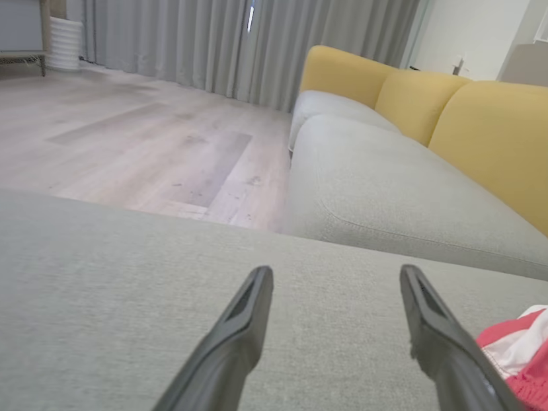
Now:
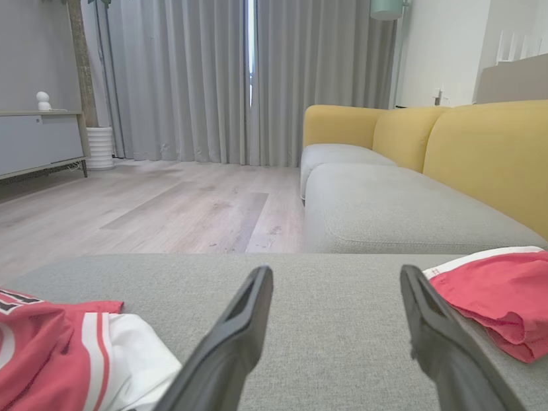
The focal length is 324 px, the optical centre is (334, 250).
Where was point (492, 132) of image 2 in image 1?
[524, 118]
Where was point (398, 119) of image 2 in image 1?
[410, 81]
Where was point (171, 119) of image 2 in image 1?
[154, 27]
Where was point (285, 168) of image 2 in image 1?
[275, 111]
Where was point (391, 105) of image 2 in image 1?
[404, 64]
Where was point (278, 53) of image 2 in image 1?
out of view
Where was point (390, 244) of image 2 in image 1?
[396, 235]
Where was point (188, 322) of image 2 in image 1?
[38, 385]
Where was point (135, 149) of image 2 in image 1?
[108, 55]
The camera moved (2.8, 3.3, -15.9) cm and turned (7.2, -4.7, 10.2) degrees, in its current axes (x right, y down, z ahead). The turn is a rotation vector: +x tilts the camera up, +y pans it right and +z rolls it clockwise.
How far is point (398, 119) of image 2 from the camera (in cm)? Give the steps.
Same point in image 1: (410, 81)
Lens distortion: small
With the camera's turn undone = (410, 81) rotated by (-7.2, 4.7, -10.2) degrees = (407, 115)
Parallax in x = 407 − 398 = 9 px, too small to triangulate
Depth by eye ≈ 213.0 cm
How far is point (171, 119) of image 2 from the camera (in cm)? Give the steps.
Same point in image 1: (154, 27)
Lens distortion: too large to triangulate
Depth by eye ≈ 338.7 cm
